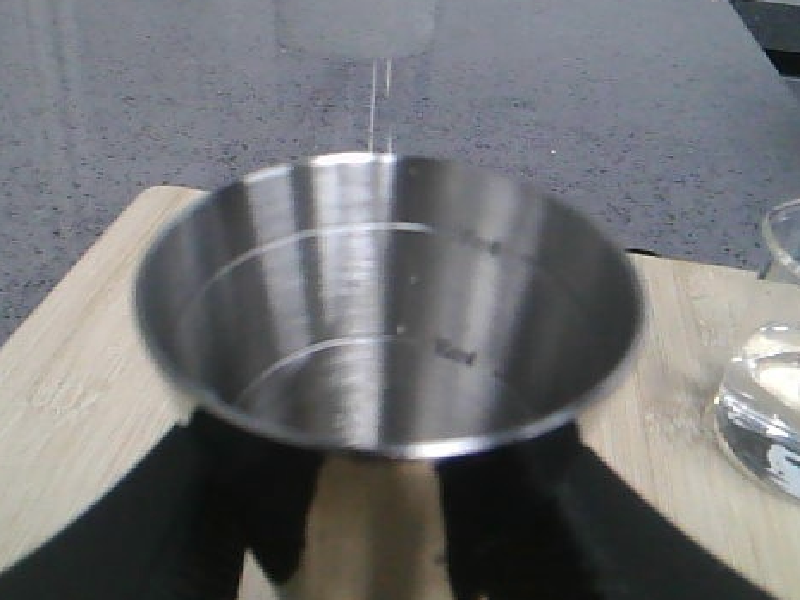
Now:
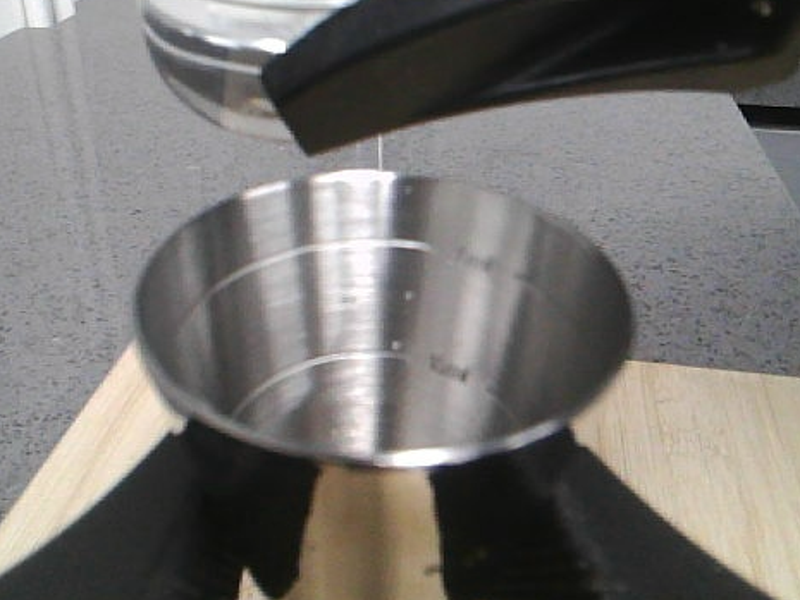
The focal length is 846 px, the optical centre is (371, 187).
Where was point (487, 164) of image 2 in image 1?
[500, 77]
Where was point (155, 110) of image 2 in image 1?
[149, 7]
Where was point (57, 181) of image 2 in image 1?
[43, 65]
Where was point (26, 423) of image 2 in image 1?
[5, 288]
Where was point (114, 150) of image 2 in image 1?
[105, 40]
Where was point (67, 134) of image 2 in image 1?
[55, 23]
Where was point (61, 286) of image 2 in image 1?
[45, 162]
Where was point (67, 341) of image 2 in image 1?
[52, 213]
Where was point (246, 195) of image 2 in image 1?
moved
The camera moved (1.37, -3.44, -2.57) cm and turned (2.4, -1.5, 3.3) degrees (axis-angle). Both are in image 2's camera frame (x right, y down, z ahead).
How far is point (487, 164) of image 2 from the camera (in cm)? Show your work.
In image 1: (500, 77)
Lens distortion: small
Corrected for the turn = (500, 77) rotated by (-2.4, 1.5, -3.3) degrees = (517, 105)
Parallax in y = 105 - 164 = -59 px
Pixels from centre = 105 - 187 = -82 px
Depth = (focal length * move down - pixels from centre * move ahead) / parallax = (846 * (-3.44) - (-82) * (-2.57)) / (-59) = (-2910.24 - 210.74) / (-59) = -3120.98 / (-59) = 52.9 cm
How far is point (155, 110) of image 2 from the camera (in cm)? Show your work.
In image 1: (149, 7)
Lens distortion: small
Corrected for the turn = (149, 7) rotated by (-2.4, 1.5, -3.3) degrees = (165, 57)
Parallax in y = 57 - 110 = -53 px
Pixels from centre = 57 - 187 = -130 px
Depth = (focal length * move down - pixels from centre * move ahead) / parallax = (846 * (-3.44) - (-130) * (-2.57)) / (-53) = (-2910.24 - 334.1) / (-53) = -3244.34 / (-53) = 61.2 cm
